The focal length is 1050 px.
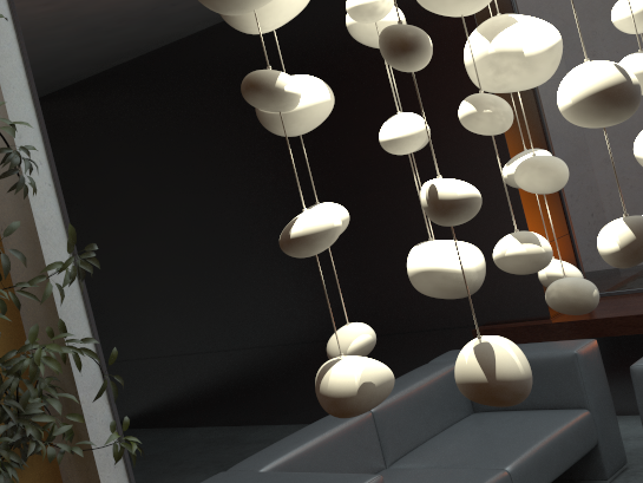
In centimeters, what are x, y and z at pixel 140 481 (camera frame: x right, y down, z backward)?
(-125, 165, -743)

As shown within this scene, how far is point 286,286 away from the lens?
7634 mm

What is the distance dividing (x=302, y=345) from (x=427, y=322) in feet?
3.89

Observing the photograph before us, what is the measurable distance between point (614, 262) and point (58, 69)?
708 centimetres

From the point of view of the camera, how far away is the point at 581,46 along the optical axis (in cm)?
622

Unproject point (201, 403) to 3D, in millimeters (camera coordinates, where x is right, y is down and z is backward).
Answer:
(-969, 1296, -8576)

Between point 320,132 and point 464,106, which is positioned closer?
point 464,106

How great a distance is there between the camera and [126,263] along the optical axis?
28.9 feet

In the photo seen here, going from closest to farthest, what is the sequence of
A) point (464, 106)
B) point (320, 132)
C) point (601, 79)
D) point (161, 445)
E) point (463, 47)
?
point (601, 79), point (464, 106), point (463, 47), point (320, 132), point (161, 445)

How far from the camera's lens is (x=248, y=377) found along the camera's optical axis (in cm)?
813

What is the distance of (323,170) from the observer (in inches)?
281

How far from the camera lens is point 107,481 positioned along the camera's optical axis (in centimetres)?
392

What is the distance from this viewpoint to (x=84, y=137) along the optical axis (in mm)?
8842

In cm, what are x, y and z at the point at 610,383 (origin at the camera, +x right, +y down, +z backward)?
(166, 81, -607)

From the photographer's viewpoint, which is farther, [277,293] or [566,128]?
[277,293]

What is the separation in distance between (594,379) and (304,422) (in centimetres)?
317

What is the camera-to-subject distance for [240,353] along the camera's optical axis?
8.13 m

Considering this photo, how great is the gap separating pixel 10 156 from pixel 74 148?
215 inches

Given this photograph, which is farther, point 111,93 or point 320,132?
point 111,93

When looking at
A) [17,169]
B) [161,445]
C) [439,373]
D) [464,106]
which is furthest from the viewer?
[161,445]

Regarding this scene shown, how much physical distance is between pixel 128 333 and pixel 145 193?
4.31 feet

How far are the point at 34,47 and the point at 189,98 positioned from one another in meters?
1.47

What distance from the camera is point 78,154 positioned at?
8.94 m
